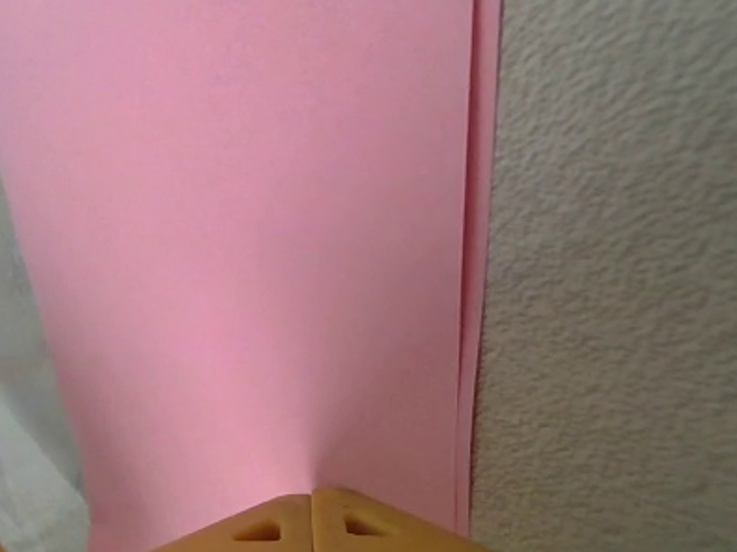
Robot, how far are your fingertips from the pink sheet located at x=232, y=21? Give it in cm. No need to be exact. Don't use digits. Six centimetres.
